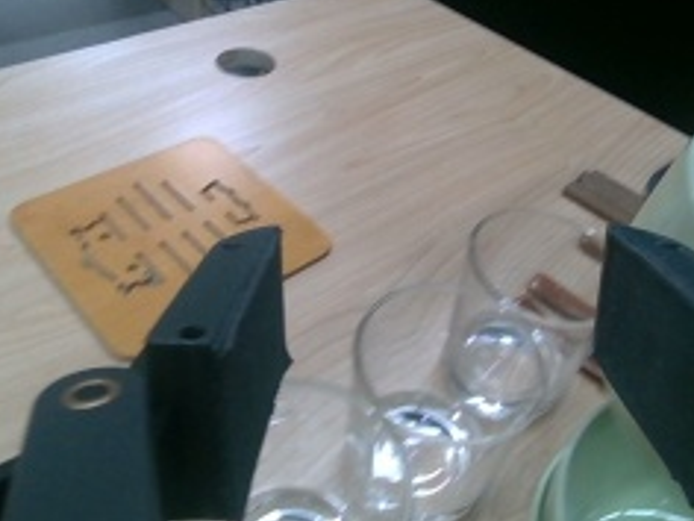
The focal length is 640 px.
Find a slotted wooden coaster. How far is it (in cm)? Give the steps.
Pixel: (119, 231)
Endpoints: (63, 287), (264, 183)
Size in pixels = sqrt((264 - 63)**2 + (287 - 183)**2) = 226 px
Actual size ~ 13.8 cm
Distance from the camera = focal length * actual size / size in pixels = 640 * 13.8 / 226 = 39.1 cm
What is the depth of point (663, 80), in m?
1.265
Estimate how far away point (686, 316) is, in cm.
7.8
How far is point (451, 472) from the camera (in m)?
0.239
